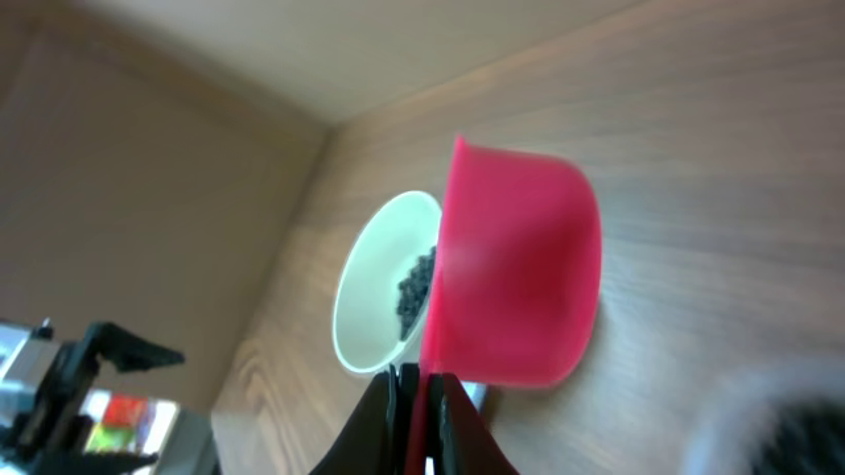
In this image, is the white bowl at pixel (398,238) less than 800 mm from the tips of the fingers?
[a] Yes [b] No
a
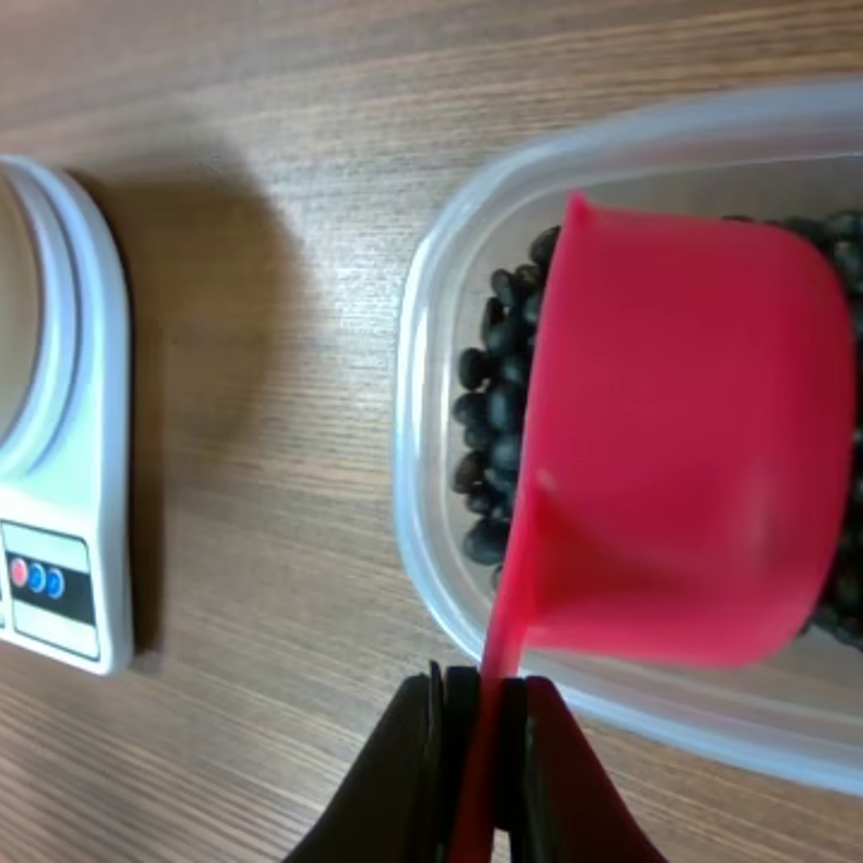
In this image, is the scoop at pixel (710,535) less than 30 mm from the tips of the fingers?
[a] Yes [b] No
b
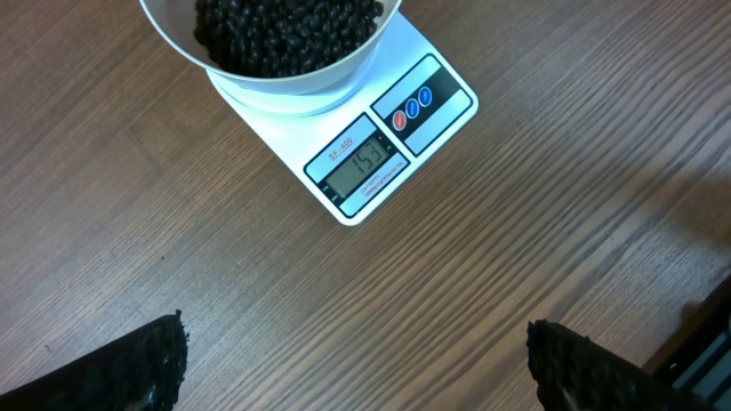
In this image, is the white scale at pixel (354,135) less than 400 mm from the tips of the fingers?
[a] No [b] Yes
b
